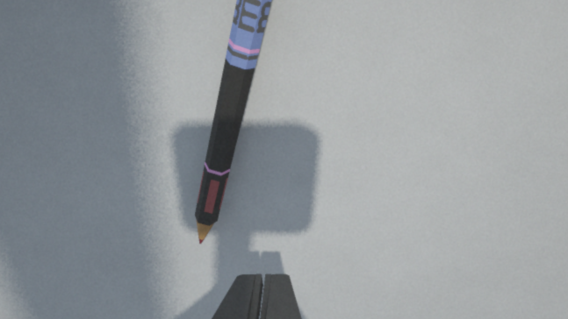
Say the depth of the pencil located at (231, 102). A rough figure will do. Tell me briefly.
Estimated at 129 mm.

aim check on the pencil located at (231, 102), tolerance 30 mm
Nope

Is the point at (470, 153) less than 200 mm from the gripper's fingertips?
Yep

Give the along-axis distance from the fingertip plane to the point at (72, 105). A rough figure will do. Tell me briefly.
Close to 47 mm.

How far ahead, along the approach direction, is the point at (478, 45) from the gripper fingers? A rough figure will do. Tell me briefly.
That'd be 42 mm.

Tell me whether the point at (72, 105) sits left of the fingers.
Yep

